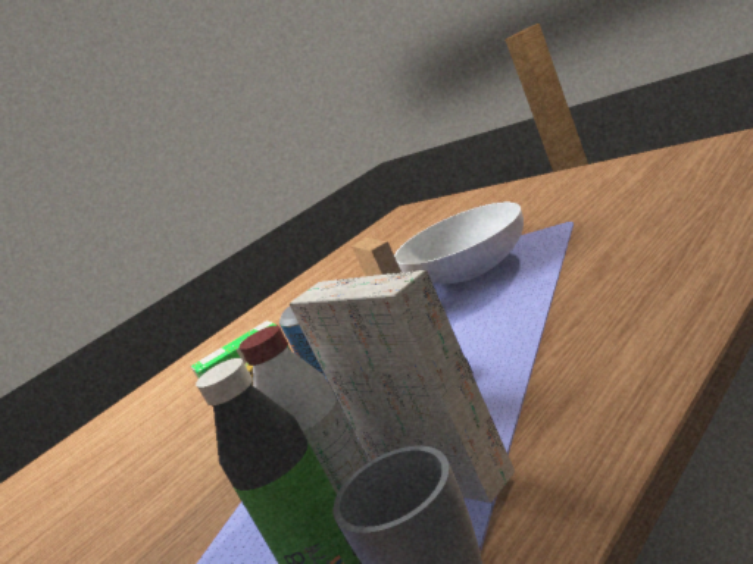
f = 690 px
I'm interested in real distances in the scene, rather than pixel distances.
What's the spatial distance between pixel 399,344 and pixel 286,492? 11.1cm.
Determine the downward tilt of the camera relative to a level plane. 16°.
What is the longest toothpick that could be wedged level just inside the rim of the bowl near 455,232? 16.7cm.
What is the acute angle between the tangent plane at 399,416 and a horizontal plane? 90°.
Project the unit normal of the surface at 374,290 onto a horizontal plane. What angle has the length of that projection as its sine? 2°.
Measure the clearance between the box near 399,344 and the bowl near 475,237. 29.6cm.
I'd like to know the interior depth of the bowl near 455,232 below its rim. 5.1cm.
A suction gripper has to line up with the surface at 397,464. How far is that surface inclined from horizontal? 89°.
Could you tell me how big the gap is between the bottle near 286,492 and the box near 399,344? 6.3cm.
